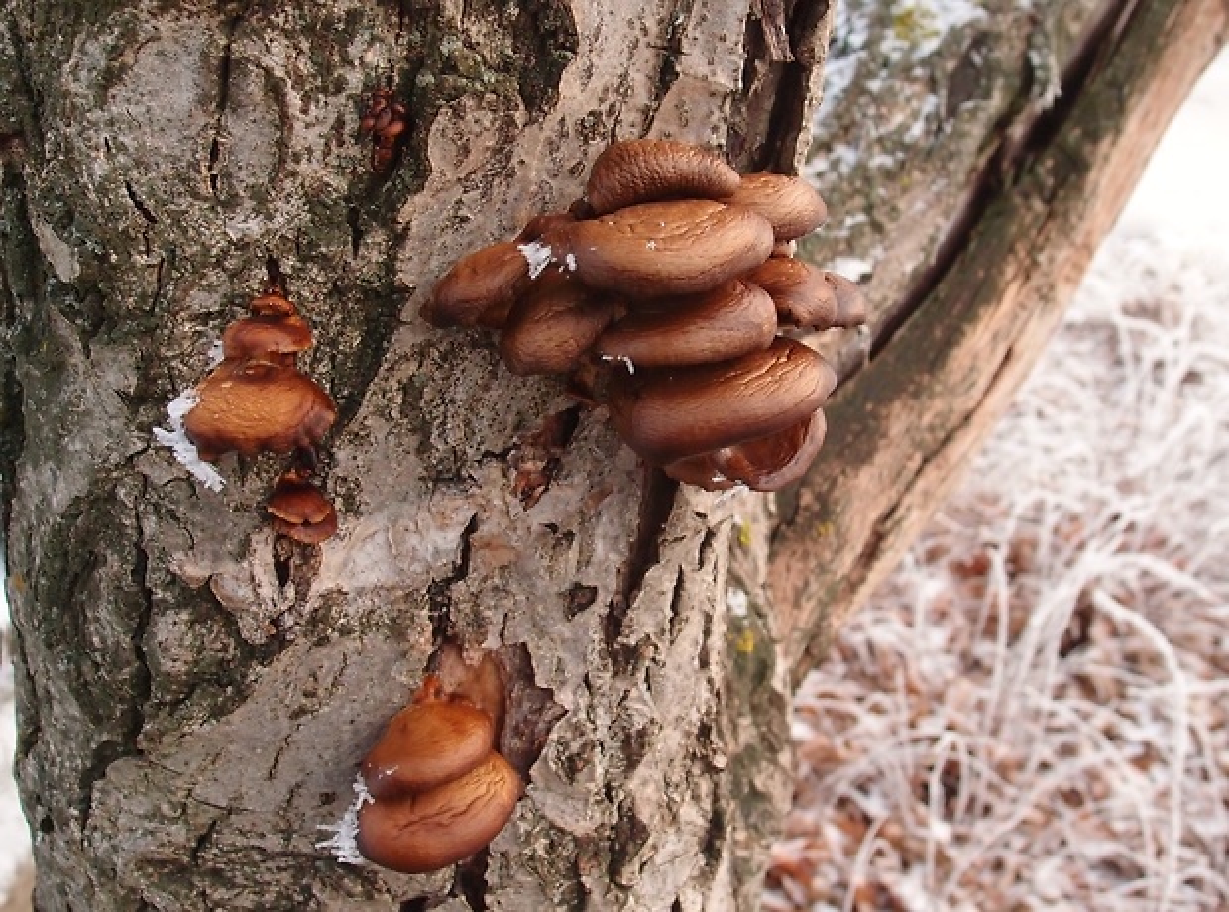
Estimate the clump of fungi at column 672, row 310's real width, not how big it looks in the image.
~11.3 centimeters

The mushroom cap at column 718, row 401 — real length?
~7.1 centimeters

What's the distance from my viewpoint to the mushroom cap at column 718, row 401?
~51.3 centimeters

